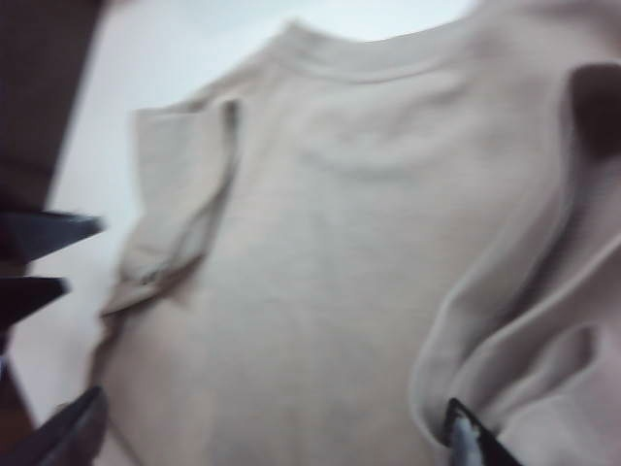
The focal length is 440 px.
How far away from the fingertips is the fabric at x=347, y=194, in centimetres? A rough figure will do.
Answer: 17 centimetres
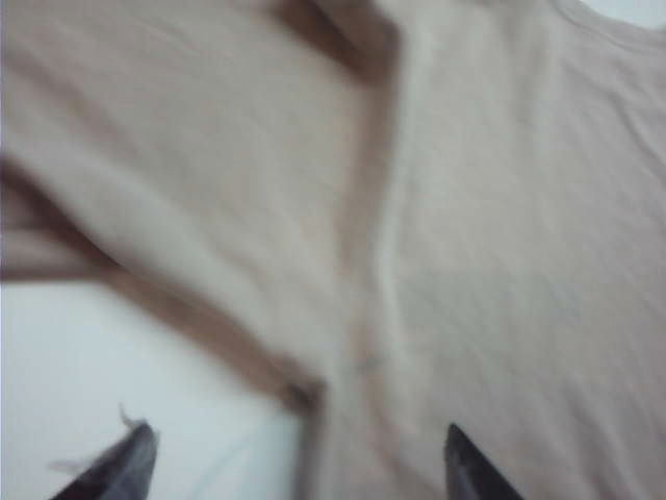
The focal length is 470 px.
How far away from the fingertips is the fabric at x=414, y=190, in centimetres? A rough figure will do.
Answer: 17 centimetres
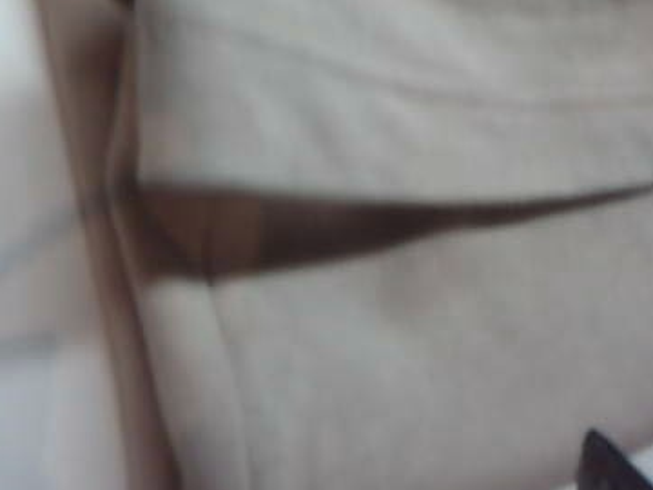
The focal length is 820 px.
How far away from the fingertips is the fabric at x=481, y=95, in centimetres? A rough figure will do.
Answer: 10 centimetres
